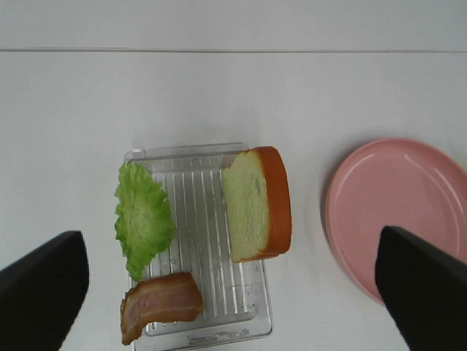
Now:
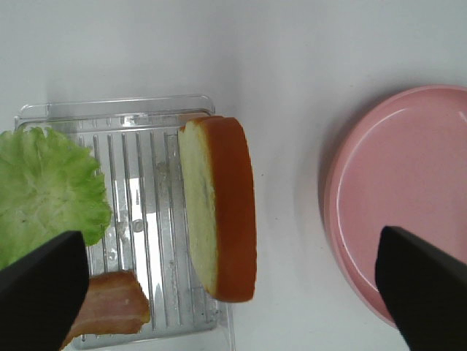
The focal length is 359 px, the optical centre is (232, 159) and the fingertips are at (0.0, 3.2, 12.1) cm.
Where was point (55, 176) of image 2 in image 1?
[142, 199]
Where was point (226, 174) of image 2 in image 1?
[272, 170]
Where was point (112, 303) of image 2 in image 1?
[175, 297]
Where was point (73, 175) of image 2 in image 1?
[151, 200]
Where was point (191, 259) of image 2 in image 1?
[233, 261]
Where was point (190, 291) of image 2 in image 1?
[233, 288]
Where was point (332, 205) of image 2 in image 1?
[332, 221]
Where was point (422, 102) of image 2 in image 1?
[384, 149]
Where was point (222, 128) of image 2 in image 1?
[266, 150]
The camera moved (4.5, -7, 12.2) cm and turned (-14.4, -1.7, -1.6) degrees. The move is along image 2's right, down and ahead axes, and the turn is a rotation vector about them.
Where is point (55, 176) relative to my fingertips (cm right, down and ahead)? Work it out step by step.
In image 1: (142, 199)
Lens distortion: small
Corrected for the turn = (142, 199) rotated by (14.4, 1.7, 1.6) degrees = (153, 106)
Parallax in x = 153 − 55 = 98 px
Pixels from centre = 153 − 232 = -79 px
Depth = (focal length × move right − pixels from centre × move ahead) / parallax = (359 × 4.5 − (-79) × 12.2) / 98 = (1615.5 − (-963.8)) / 98 = 2579.3 / 98 = 26.3 cm
Right of the camera ≈ -12.8 cm
Down from the camera ≈ 1.3 cm
Offset = (right, down, depth) − fingertips = (-12.8, 1.3, 26.3) − (0.0, 3.2, 12.1) = (-12.8, -1.9, 14.2) cm
Between the fingers? no
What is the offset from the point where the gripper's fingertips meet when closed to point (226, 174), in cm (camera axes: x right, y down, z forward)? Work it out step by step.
In image 1: (272, 170)
Lens distortion: small
Corrected for the turn = (272, 170) rotated by (14.4, 1.7, 1.6) degrees = (285, 80)
Parallax in y = 80 − 174 = -94 px
Pixels from centre = 80 − 159 = -79 px
Depth = (focal length × move down − pixels from centre × move ahead) / parallax = (359 × (-7) − (-79) × 12.2) / (-94) = (-2513 − (-963.8)) / (-94) = -1549.2 / (-94) = 16.5 cm
Right of the camera = (x − centre x) × depth / focal length = (226 − 232) × 16.5 / 359 = -0.3 cm
Down from the camera = (y − centre y) × depth / focal length = (174 − 159) × 16.5 / 359 = 0.7 cm
Offset = (right, down, depth) − fingertips = (-0.3, 0.7, 16.5) − (0.0, 3.2, 12.1) = (-0.3, -2.5, 4.4) cm
Between the fingers? no
